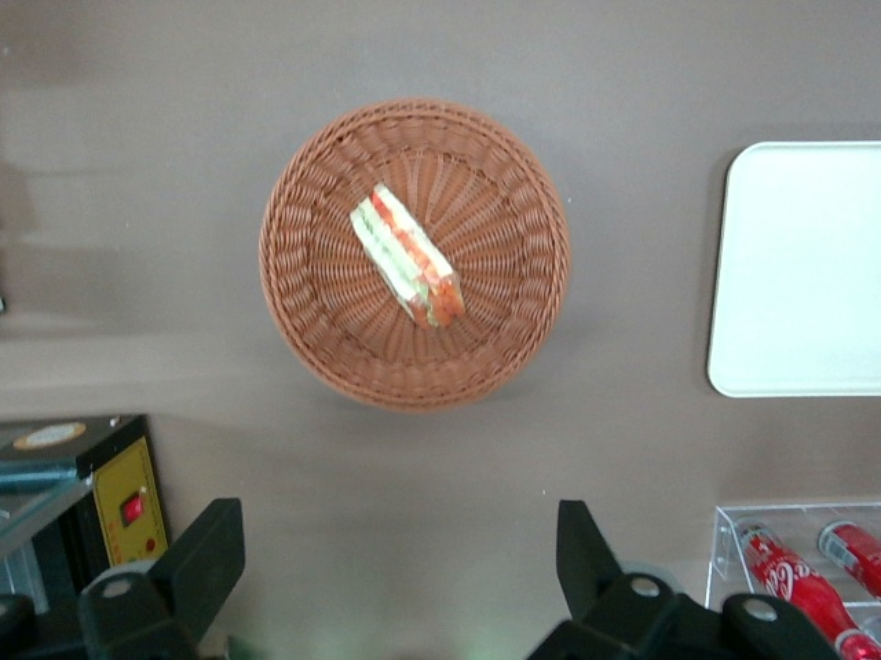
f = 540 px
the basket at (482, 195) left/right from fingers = Right: 2.1 inches.
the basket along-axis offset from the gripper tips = 15.7 inches.
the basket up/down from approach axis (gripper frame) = Up: 5.1 inches.
